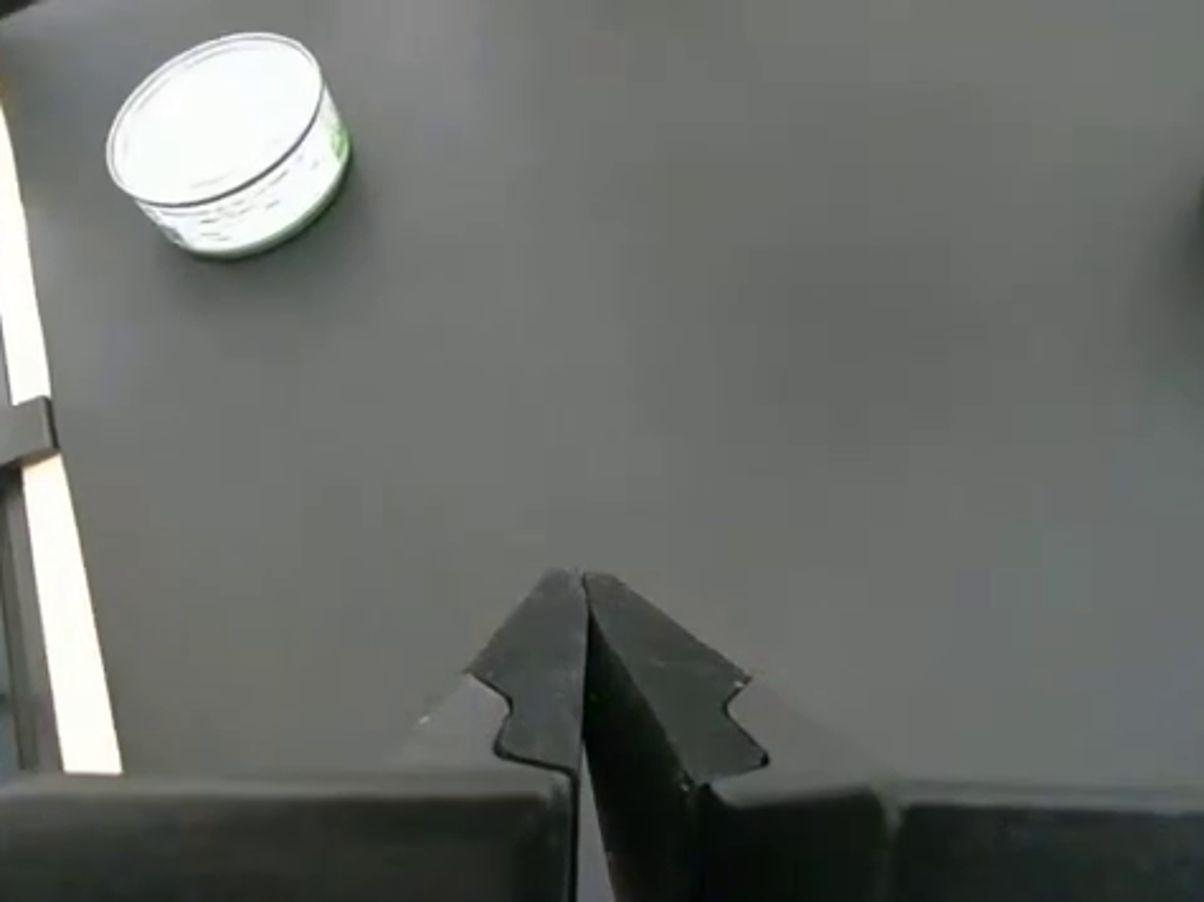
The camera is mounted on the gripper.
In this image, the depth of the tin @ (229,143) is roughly 11.5 inches.
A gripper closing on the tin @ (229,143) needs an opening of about 3.2 inches.
